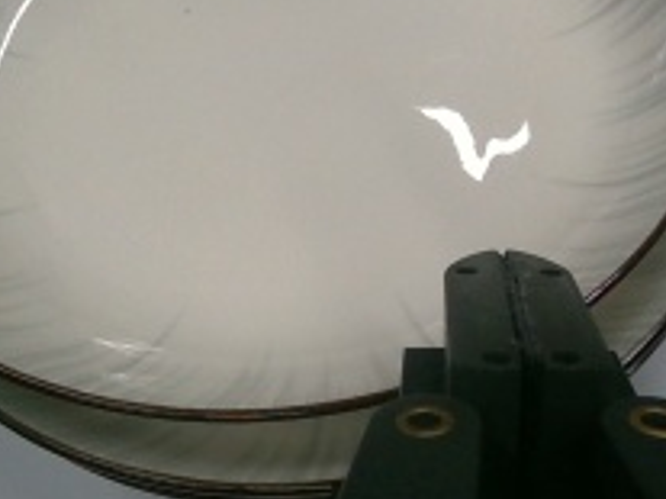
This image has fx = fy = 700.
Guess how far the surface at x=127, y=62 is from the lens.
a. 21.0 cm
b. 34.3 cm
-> a. 21.0 cm
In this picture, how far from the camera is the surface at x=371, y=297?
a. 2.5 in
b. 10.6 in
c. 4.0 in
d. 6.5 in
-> d. 6.5 in
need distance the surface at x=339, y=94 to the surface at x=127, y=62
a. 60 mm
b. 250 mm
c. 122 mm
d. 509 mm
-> a. 60 mm
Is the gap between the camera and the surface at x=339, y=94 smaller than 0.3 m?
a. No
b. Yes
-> b. Yes
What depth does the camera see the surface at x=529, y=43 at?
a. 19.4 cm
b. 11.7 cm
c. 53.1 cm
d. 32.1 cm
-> a. 19.4 cm
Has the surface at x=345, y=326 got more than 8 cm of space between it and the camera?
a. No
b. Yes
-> b. Yes
